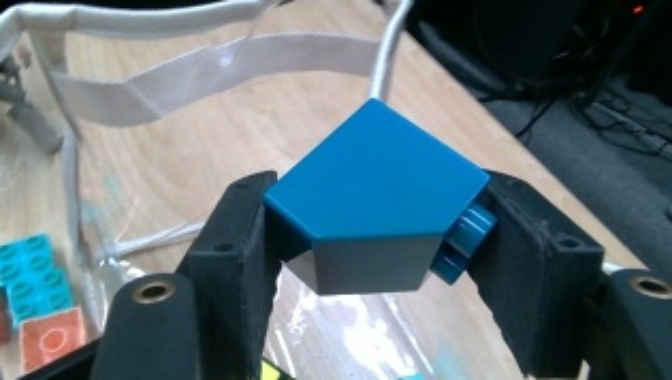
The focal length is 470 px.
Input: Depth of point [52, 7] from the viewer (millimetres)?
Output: I'd estimate 152 millimetres.
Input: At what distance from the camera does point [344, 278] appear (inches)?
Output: Roughly 3.7 inches.
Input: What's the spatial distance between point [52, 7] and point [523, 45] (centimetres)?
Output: About 161.5 centimetres.
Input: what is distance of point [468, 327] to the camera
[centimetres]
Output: Approximately 34.3 centimetres.
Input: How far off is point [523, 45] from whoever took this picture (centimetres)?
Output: 153.3 centimetres or so.
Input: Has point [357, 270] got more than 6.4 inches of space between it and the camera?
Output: No.
